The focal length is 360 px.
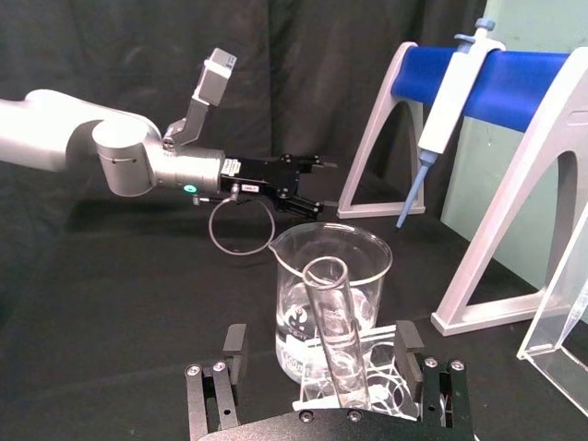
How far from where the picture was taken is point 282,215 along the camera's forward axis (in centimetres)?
60.8

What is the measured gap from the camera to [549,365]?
34.8 cm

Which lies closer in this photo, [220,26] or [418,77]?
[418,77]

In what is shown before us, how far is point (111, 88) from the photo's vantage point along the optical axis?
760mm

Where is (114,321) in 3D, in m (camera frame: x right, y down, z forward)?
(-0.187, 0.105, 0.375)

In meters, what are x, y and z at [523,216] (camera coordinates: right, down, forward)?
(0.509, -0.009, 0.799)

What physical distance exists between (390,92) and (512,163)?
0.844 ft

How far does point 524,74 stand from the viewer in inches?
13.10

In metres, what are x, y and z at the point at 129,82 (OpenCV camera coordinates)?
(-0.346, -0.291, 0.762)

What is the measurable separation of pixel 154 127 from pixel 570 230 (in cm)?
49.2

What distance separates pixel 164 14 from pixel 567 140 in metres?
0.727

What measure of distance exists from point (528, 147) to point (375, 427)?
0.302 meters

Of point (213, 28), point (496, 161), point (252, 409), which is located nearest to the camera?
point (252, 409)

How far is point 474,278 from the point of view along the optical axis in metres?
0.355

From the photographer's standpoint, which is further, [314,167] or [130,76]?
[130,76]

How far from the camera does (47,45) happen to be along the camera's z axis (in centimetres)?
70.5

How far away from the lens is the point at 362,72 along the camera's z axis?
0.872 m

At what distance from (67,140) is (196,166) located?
0.151 meters

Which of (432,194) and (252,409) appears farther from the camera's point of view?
(432,194)

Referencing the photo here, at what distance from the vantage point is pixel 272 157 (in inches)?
36.02

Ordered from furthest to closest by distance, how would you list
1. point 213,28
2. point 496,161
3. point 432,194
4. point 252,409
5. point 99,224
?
1. point 432,194
2. point 496,161
3. point 213,28
4. point 99,224
5. point 252,409

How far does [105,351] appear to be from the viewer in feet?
1.116

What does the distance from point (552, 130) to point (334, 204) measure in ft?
1.321
